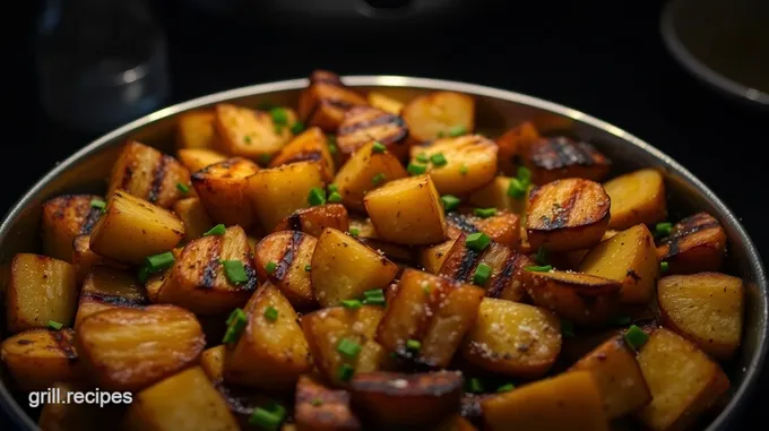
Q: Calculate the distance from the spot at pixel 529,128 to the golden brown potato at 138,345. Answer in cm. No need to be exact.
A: approximately 23 cm
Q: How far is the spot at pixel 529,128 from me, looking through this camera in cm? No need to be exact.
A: approximately 61 cm
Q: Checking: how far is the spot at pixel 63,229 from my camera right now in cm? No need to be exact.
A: approximately 55 cm
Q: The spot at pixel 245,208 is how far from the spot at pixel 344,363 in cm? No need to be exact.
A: approximately 11 cm
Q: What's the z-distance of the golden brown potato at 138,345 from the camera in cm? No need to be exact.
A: approximately 48 cm
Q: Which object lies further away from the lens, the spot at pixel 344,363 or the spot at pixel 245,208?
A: the spot at pixel 245,208
